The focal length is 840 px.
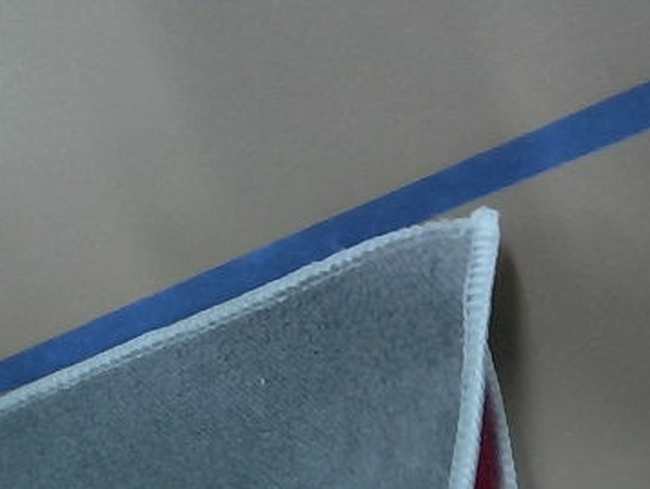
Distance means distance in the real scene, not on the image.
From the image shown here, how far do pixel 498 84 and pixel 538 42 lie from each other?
13mm

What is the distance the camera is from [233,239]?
235 mm

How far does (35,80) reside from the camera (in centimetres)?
25.6

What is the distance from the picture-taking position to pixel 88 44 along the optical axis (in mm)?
246

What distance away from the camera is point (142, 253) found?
0.816 ft

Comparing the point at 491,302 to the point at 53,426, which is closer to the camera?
the point at 491,302

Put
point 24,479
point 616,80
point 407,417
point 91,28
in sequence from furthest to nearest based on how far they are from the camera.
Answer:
point 24,479 > point 91,28 > point 407,417 > point 616,80

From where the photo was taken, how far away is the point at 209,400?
0.777 feet

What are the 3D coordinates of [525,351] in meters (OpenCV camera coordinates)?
(0.049, 0.026, 0.204)

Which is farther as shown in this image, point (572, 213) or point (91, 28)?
point (91, 28)

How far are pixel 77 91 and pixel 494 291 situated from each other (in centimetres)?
13.5

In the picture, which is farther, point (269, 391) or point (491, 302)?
point (269, 391)

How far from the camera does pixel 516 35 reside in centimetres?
19.3

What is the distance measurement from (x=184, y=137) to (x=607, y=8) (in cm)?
11.7

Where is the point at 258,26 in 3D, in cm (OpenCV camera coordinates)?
(-1.7, -5.7, 22.2)

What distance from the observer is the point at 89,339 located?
262 mm

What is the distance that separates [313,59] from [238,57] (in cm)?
2.2

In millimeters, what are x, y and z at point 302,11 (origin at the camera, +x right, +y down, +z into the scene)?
(-6, -60, 216)

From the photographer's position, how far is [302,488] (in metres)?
0.23

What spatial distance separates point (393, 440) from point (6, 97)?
156mm

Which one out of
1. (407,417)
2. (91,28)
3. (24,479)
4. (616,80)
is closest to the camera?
(616,80)

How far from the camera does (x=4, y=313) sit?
0.903 feet

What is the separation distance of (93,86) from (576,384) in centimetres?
15.8
